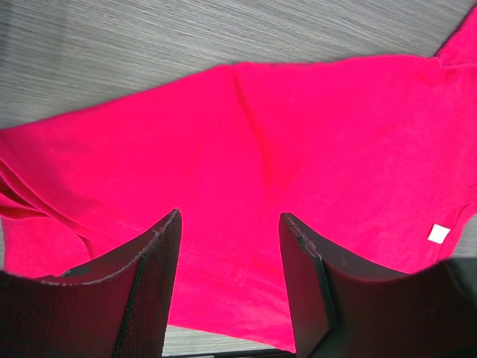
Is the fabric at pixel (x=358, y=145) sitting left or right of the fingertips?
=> right
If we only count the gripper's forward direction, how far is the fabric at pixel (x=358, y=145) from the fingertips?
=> 17.4 centimetres
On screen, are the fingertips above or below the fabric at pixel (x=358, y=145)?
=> below
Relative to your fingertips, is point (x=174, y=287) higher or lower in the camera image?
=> lower
